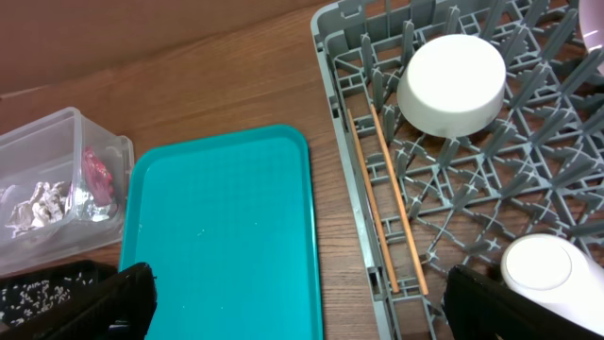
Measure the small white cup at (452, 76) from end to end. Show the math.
True size ≈ 11.4 cm
Edge pixels: (444, 136), (458, 34)
Size in pixels = √((458 − 444)² + (136 − 34)²) = 103 px
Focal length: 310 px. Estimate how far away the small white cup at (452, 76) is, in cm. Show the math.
Distance from the camera = focal length × true size / size in pixels = 310 × 11.4 / 103 = 34.3 cm
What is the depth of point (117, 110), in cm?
59.7
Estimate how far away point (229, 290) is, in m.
0.41
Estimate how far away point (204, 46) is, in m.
0.58
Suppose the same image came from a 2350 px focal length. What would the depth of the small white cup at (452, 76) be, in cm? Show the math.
Distance from the camera = focal length × true size / size in pixels = 2350 × 11.4 / 103 = 260.1 cm
